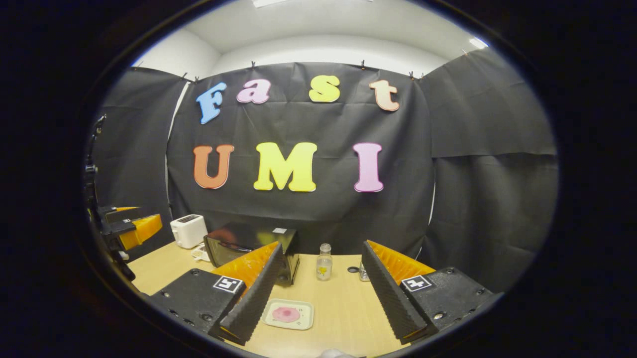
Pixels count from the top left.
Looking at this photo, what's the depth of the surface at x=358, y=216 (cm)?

87.8

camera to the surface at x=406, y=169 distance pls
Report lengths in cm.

86.4

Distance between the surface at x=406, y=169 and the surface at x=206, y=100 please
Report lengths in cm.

137.9

